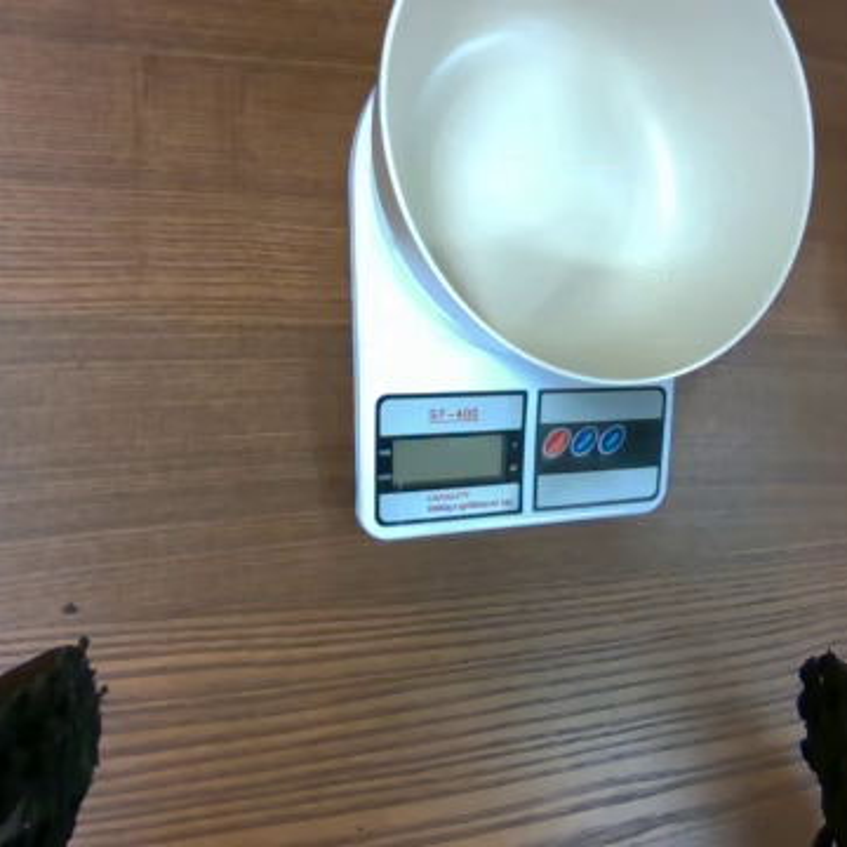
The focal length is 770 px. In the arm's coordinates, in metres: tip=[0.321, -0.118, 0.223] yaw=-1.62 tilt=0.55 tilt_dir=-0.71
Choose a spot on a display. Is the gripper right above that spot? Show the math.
Display: pixel (464, 457)
Going straight down, the gripper lands at: (265, 489)
Gap right in the image ≈ 0.081 m
Gap up in the image ≈ 0.014 m
Image right, in the arm's axes = (cos(yaw), sin(yaw)) = (cos(-1.62), sin(-1.62)) = (-0.049, -0.999)
Image up, in the arm's axes = (-sin(yaw), cos(yaw)) = (0.999, -0.049)
Move = gap right × image right + gap up × image up = 0.081 × (-0.049, -0.999) + 0.014 × (0.999, -0.049) = (0.010, -0.082) m
Target = tip + move = (0.321, -0.118) + (0.010, -0.082) = (0.331, -0.200) m
Distance to move = √(0.010² + (-0.082)²) = 0.083 m
Lined up (within 0.02 m)? 0.083 ≥ 0.02, so no
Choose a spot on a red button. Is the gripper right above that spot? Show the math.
Red button: pixel (558, 436)
Going straight down, the gripper lands at: (265, 489)
Gap right in the image ≈ 0.126 m
Gap up in the image ≈ 0.022 m
Image right, in the arm's axes = (cos(yaw), sin(yaw)) = (cos(-1.62), sin(-1.62)) = (-0.049, -0.999)
Image up, in the arm's axes = (-sin(yaw), cos(yaw)) = (0.999, -0.049)
Move = gap right × image right + gap up × image up = 0.126 × (-0.049, -0.999) + 0.022 × (0.999, -0.049) = (0.016, -0.127) m
Target = tip + move = (0.321, -0.118) + (0.016, -0.127) = (0.337, -0.245) m
Distance to move = √(0.016² + (-0.127)²) = 0.128 m
Lined up (within 0.02 m)? 0.128 ≥ 0.02, so no
